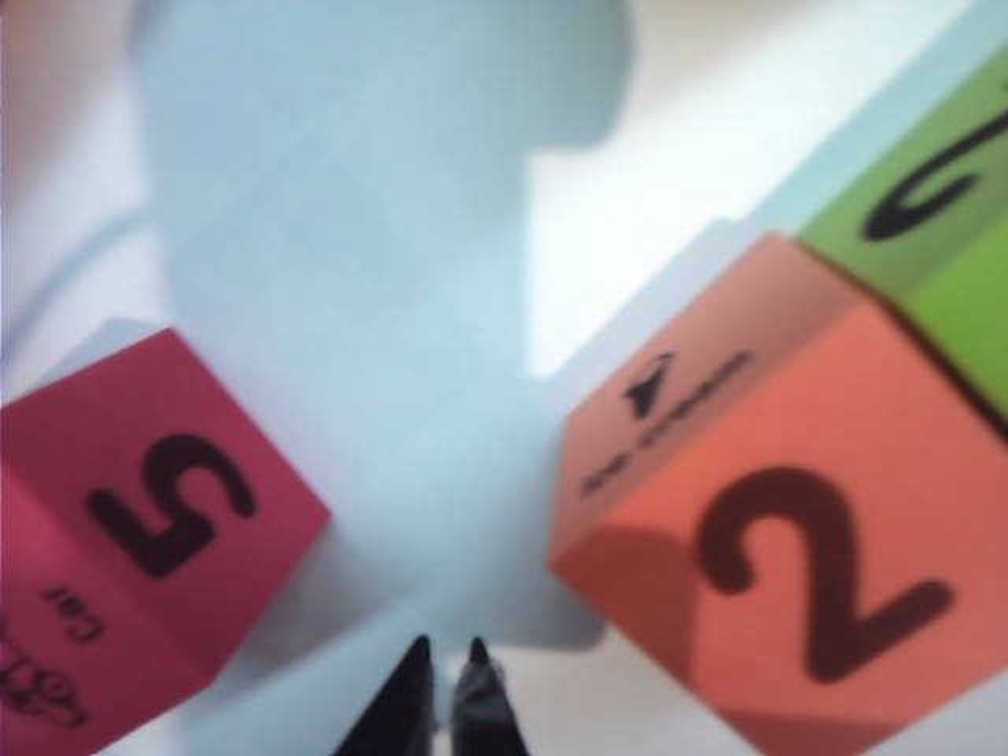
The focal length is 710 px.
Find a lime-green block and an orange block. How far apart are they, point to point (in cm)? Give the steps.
Lime-green block: pixel (964, 303), depth: about 7.6 cm
Orange block: pixel (781, 496), depth: about 8.6 cm
Gap across the image: about 2.7 cm
Depth gap = 8.6 - 7.6 = 1.0 cm
Straight-line distance = sqrt(gap across the image^2 + depth gap^2) = sqrt(2.7^2 + 1.0^2) = 2.9 cm
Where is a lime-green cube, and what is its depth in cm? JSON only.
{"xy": [919, 229], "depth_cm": 8.6}
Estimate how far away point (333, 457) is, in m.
0.151
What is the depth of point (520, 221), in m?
0.129
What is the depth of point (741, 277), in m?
0.116
